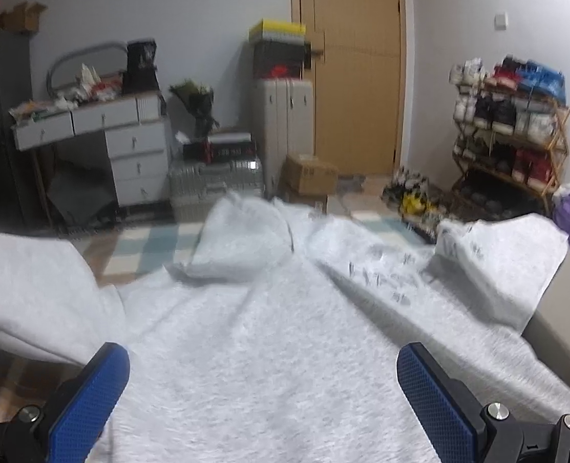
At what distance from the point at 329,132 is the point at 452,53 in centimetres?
108.8

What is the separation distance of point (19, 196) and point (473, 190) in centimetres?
250.7

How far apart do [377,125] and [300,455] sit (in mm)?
2381

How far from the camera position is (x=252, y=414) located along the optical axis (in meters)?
0.251

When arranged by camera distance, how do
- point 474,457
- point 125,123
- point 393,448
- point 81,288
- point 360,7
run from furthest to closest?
point 360,7 → point 125,123 → point 81,288 → point 393,448 → point 474,457

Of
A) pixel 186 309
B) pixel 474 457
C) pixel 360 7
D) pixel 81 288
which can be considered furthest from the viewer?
pixel 360 7

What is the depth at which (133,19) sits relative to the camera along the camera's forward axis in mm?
1490

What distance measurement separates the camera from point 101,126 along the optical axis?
1373mm

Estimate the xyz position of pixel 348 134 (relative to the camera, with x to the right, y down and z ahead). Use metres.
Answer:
(0.473, -0.721, 2.230)

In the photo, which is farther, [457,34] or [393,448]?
[457,34]

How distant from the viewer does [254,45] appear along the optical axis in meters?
1.680

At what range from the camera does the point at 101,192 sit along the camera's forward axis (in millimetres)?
1588

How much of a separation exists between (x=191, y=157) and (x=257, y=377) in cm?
138.6

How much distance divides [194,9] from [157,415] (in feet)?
6.997

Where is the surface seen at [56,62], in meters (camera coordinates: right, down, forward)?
(-1.425, -1.141, 1.409)

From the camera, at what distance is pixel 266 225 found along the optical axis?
49.4 cm

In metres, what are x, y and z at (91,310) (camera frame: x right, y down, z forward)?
(-0.200, 0.079, 0.275)

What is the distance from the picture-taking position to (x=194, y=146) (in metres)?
1.481

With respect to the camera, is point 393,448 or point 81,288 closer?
point 393,448

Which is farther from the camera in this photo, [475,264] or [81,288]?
[475,264]

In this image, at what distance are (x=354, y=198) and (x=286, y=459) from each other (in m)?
1.855

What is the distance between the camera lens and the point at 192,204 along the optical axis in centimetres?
146.3

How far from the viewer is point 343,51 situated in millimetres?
1958
